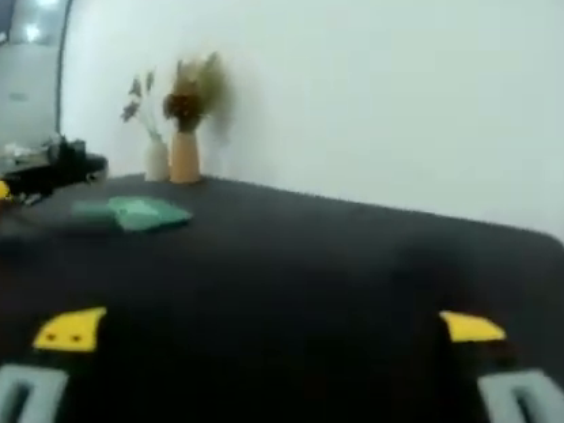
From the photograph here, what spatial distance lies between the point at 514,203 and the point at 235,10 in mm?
874

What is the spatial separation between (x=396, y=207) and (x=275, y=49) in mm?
489

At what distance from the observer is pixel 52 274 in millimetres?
260

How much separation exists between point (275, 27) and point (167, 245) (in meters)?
0.598

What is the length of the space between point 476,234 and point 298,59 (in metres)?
0.553

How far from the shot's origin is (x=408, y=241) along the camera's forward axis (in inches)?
16.09

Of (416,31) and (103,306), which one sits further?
(416,31)

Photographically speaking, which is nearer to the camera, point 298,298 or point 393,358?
point 393,358

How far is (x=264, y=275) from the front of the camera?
1.045ft

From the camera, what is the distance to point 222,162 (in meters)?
0.841

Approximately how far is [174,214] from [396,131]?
1.529 feet

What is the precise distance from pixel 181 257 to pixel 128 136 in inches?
41.42

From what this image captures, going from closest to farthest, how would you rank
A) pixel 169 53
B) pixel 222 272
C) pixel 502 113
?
pixel 222 272
pixel 502 113
pixel 169 53

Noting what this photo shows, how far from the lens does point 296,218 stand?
1.692 feet

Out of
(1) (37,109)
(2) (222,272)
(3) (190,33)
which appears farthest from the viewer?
(1) (37,109)

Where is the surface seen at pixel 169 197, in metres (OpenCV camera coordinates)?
(-0.256, -0.028, 0.614)

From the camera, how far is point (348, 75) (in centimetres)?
56.9

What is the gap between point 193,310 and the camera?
0.812 ft

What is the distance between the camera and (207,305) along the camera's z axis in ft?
0.848

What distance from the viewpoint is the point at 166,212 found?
0.468 meters

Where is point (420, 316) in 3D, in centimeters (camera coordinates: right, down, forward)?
(13.0, 10.2, 23.5)

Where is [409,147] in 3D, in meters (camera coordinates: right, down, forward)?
(0.266, -0.127, 0.540)

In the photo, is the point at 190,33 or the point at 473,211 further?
the point at 190,33
